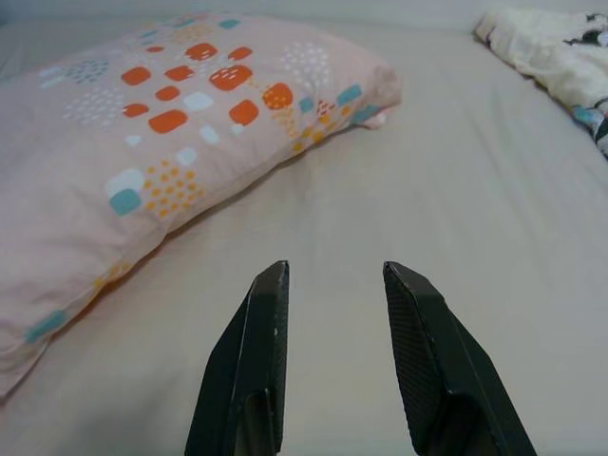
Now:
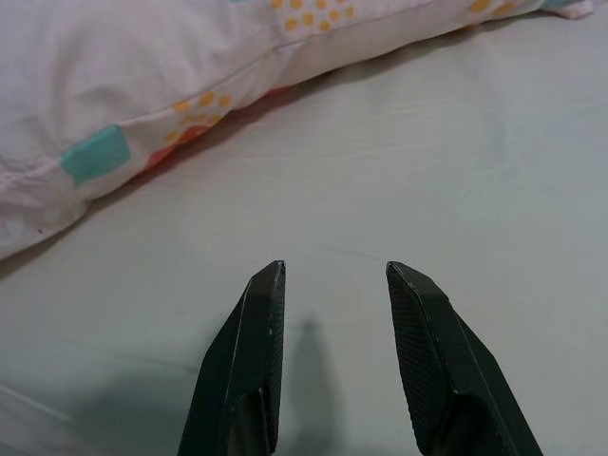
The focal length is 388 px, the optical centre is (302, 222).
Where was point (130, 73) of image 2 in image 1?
[63, 279]
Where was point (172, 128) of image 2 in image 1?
[94, 293]
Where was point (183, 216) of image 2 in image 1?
[110, 342]
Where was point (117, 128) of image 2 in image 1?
[59, 309]
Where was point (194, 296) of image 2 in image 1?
[124, 398]
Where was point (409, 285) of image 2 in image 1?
on the gripper
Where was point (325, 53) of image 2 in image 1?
[192, 214]
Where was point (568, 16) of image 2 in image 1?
[370, 127]
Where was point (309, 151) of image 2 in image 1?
[189, 278]
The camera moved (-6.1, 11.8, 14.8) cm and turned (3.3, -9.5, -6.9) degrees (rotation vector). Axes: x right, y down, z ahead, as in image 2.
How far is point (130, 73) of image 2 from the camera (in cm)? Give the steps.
In image 1: (63, 279)
Lens distortion: small
Corrected for the turn = (63, 279) rotated by (-3.3, 9.5, 6.9) degrees = (137, 273)
Parallax in y = 273 - 73 = 200 px
Pixels from centre = 273 - 222 = 51 px
Depth = (focal length * move down - pixels from centre * move ahead) / parallax = (388 * 11.8 - 51 * 14.8) / 200 = (4578.4 - 754.8) / 200 = 3823.6 / 200 = 19.1 cm
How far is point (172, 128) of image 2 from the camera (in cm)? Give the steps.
In image 1: (94, 293)
Lens distortion: small
Corrected for the turn = (94, 293) rotated by (-3.3, 9.5, 6.9) degrees = (161, 290)
Parallax in y = 290 - 128 = 162 px
Pixels from centre = 290 - 222 = 68 px
Depth = (focal length * move down - pixels from centre * move ahead) / parallax = (388 * 11.8 - 68 * 14.8) / 162 = (4578.4 - 1006.4) / 162 = 3572 / 162 = 22.0 cm
